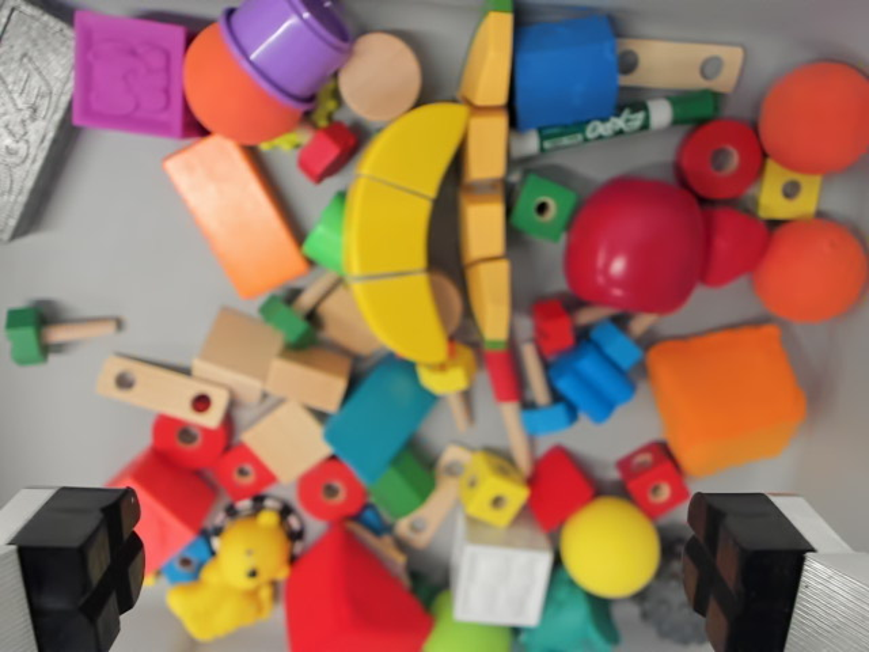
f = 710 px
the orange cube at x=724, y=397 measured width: 7.9 cm
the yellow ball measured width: 5.9 cm
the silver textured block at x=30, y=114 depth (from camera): 38.1 cm
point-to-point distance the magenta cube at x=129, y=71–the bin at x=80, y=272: 13.7 cm
